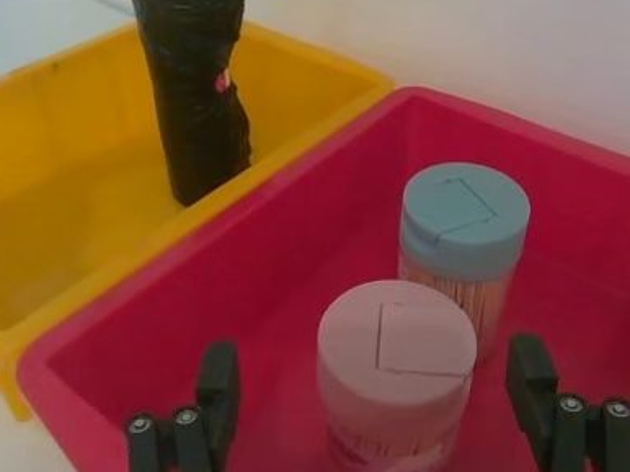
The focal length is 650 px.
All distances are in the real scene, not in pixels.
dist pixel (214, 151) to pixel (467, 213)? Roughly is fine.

~16 cm

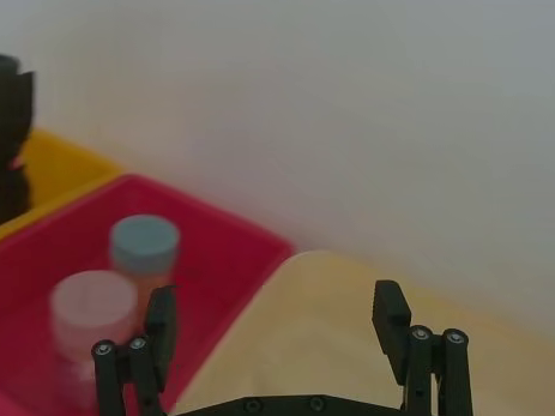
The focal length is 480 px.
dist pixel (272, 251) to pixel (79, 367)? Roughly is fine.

~18 cm

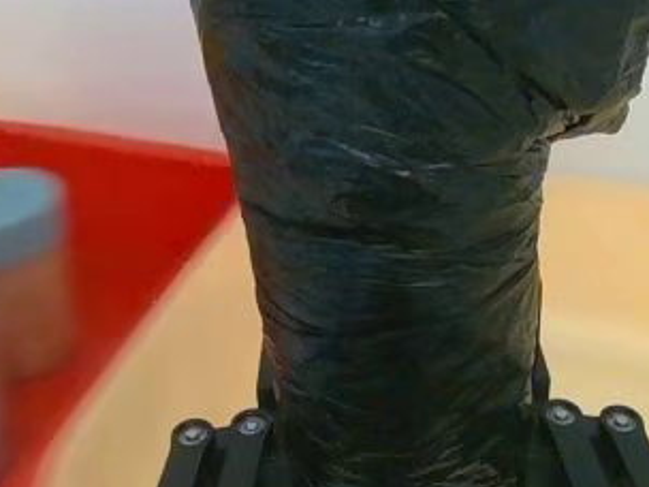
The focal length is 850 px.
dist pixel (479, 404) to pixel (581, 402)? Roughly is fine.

~26 cm

